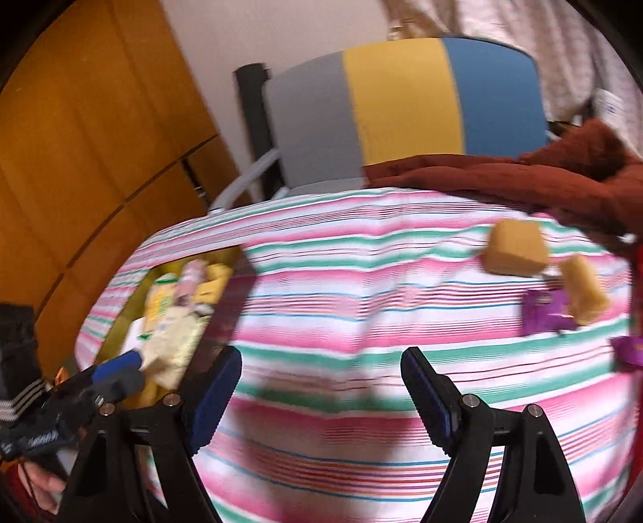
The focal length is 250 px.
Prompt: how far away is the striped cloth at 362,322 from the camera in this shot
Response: roughly 0.259 meters

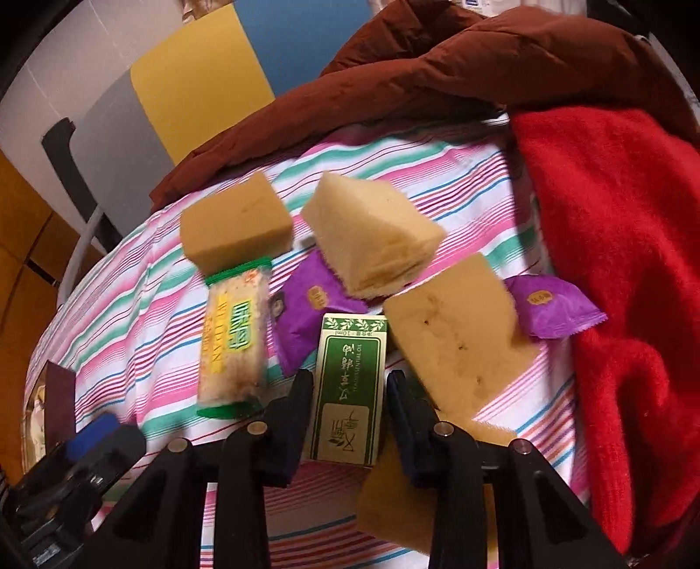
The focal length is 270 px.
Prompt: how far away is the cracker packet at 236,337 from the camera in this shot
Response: roughly 0.155 meters

